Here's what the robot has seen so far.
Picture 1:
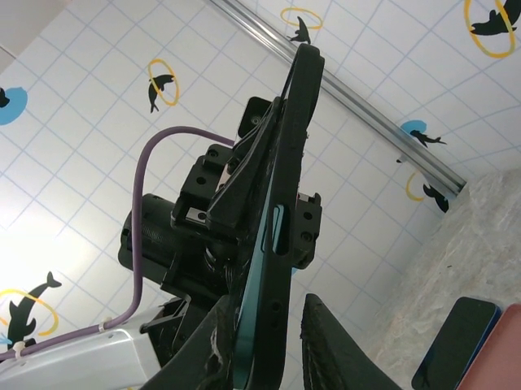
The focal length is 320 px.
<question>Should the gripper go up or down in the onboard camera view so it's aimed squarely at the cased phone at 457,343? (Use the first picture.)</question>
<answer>down</answer>
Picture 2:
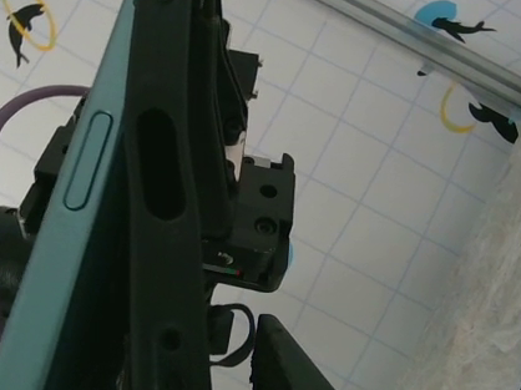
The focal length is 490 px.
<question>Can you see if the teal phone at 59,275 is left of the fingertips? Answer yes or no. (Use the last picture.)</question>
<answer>yes</answer>
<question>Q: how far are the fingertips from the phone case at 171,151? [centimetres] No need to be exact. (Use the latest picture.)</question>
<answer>approximately 4cm</answer>
